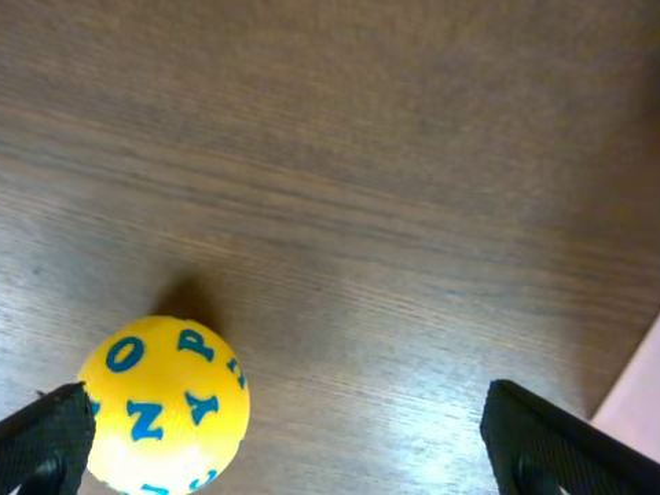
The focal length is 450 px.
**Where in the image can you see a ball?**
[165, 404]

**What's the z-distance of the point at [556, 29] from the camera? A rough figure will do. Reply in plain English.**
The camera is separated from the point at [556, 29] by 17 cm.

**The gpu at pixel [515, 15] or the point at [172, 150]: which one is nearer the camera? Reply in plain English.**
This photo doesn't show any gpu.

